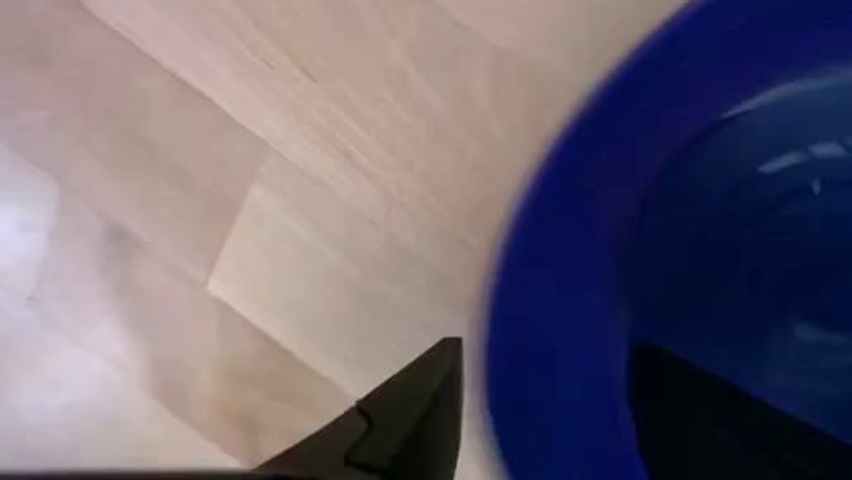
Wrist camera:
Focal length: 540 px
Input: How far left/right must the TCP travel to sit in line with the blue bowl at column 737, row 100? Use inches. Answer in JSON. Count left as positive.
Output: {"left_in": -1.4}
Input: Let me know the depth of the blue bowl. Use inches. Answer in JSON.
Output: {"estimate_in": 4.1}
